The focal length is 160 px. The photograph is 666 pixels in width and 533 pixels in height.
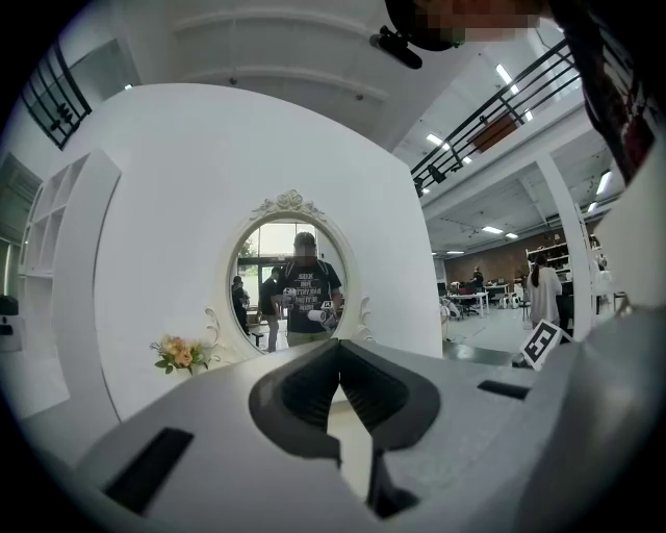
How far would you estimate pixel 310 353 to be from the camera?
0.083 meters

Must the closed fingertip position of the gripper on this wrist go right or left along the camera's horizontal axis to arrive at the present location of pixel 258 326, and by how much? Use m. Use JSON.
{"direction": "left", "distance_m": 0.287}

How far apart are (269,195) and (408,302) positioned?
795 mm

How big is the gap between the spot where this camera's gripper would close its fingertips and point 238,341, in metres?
0.523

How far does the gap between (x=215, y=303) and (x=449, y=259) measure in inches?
269.01

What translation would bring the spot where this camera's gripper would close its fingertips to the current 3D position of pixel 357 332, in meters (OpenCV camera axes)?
(0.080, 0.216, 0.478)

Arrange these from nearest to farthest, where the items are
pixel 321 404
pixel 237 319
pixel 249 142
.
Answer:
pixel 321 404, pixel 237 319, pixel 249 142

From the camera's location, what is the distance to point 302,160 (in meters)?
0.666

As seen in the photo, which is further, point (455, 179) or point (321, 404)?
point (455, 179)

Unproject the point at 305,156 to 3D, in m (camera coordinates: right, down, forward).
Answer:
(-0.146, -0.534, 0.678)

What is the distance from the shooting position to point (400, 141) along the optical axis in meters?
3.572

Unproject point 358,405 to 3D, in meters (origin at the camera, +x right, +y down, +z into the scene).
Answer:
(0.015, 0.092, 0.081)

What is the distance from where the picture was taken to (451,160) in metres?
2.451

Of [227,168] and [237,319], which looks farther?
[227,168]

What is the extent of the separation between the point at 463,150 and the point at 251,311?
13.120 ft

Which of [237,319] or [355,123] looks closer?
[237,319]

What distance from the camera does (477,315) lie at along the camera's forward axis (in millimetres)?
4184

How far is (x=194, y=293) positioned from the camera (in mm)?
427

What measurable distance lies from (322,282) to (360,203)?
1.388ft

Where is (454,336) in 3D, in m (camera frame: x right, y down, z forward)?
(3.000, 1.820, 3.192)

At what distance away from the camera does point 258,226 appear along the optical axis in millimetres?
559

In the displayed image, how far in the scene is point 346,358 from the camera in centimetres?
9.4

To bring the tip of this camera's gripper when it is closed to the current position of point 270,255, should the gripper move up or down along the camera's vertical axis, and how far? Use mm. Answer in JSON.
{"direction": "up", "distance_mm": 89}

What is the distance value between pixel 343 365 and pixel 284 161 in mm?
802

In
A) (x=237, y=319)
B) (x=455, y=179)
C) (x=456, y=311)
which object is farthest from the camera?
(x=456, y=311)

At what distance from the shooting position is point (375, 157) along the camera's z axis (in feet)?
2.818

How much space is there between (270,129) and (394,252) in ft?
3.036
